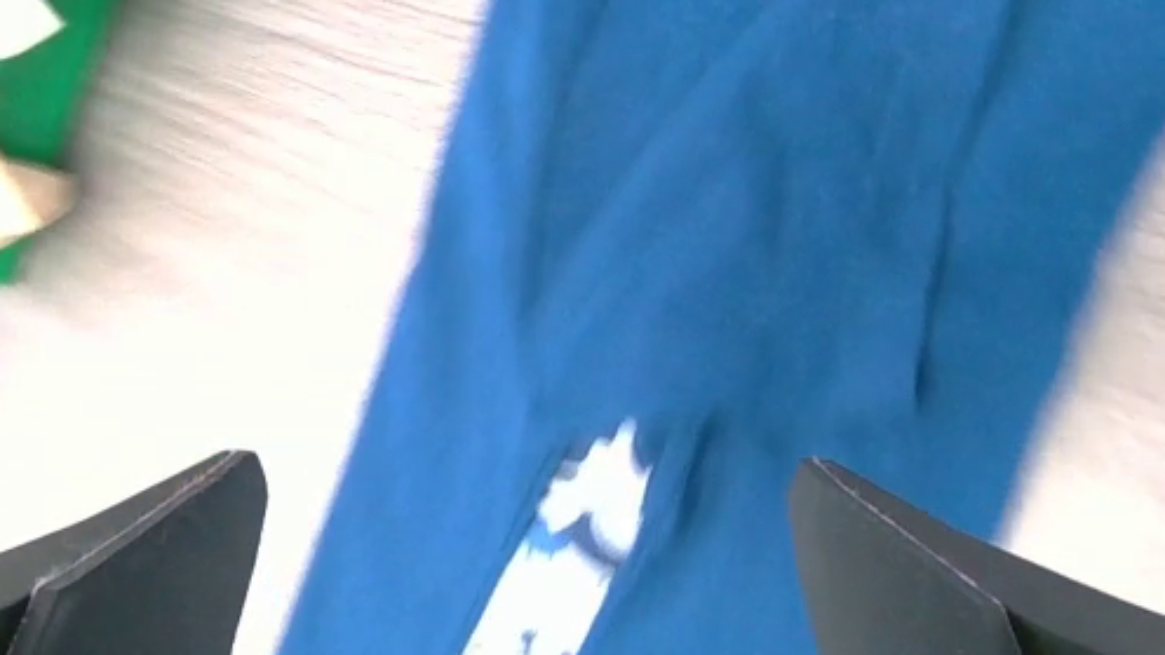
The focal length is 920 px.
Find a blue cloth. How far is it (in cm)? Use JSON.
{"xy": [785, 179], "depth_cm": 28.5}
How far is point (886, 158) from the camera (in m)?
0.27
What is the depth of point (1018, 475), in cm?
25.6
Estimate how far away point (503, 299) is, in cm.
33.8
